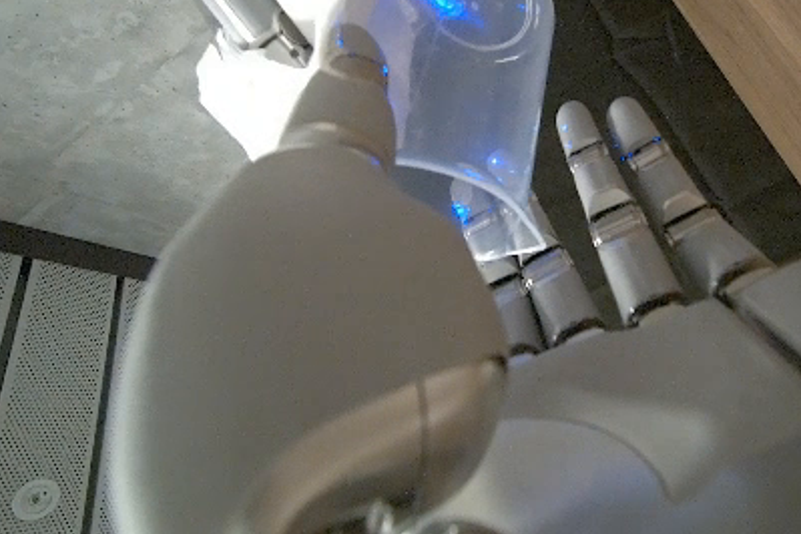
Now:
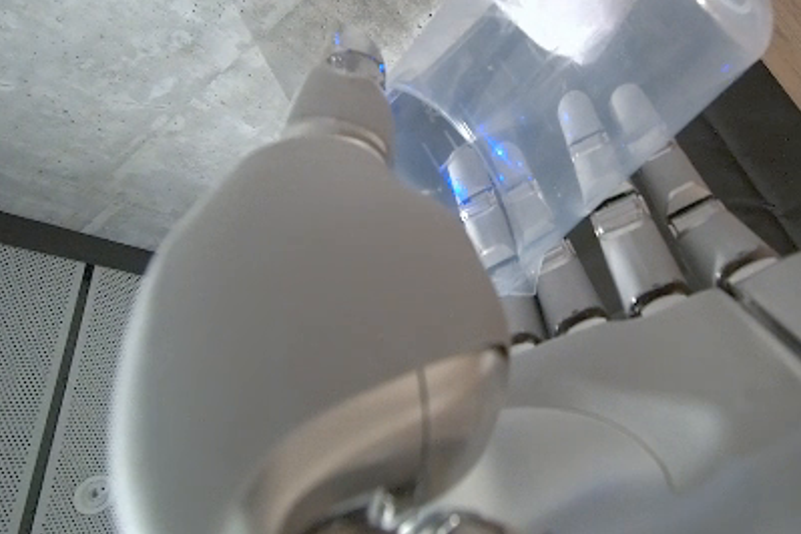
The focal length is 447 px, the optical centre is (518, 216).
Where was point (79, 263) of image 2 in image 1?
[15, 257]
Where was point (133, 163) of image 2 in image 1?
[75, 151]
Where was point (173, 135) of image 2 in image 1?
[120, 122]
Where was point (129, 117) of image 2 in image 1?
[70, 102]
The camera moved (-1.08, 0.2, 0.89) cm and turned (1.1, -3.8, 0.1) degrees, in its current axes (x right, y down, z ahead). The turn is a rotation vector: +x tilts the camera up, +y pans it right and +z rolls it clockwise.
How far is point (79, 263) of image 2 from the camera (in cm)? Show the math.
In image 1: (15, 257)
Lens distortion: small
With the camera's turn undone = (15, 257) rotated by (-1.1, 3.8, -0.1) degrees = (77, 263)
Shift in x = 77 − 79 = -2 px, too small to triangulate
Depth by eye ≈ 108.5 cm
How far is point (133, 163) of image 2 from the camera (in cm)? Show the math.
In image 1: (75, 151)
Lens distortion: small
With the camera's turn undone = (75, 151) rotated by (-1.1, 3.8, -0.1) degrees = (131, 164)
Shift in x = 131 − 133 = -2 px, too small to triangulate
Depth by eye ≈ 99.7 cm
